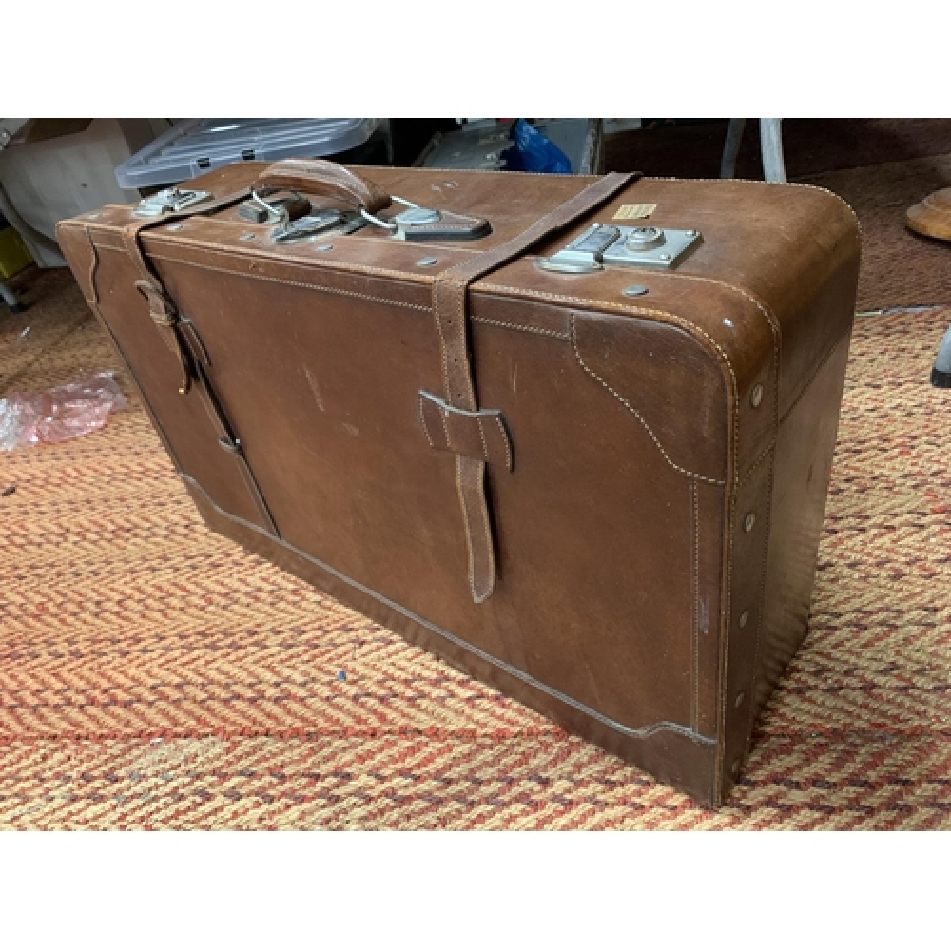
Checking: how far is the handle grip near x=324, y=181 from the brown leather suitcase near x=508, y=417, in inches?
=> 10.4 in
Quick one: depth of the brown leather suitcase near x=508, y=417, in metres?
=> 0.799 m
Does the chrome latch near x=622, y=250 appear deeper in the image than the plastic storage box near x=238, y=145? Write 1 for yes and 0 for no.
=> 0
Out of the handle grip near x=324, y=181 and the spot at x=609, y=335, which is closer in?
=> the spot at x=609, y=335
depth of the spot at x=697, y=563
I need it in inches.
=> 30.2 in
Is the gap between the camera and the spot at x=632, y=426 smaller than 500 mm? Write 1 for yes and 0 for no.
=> 0
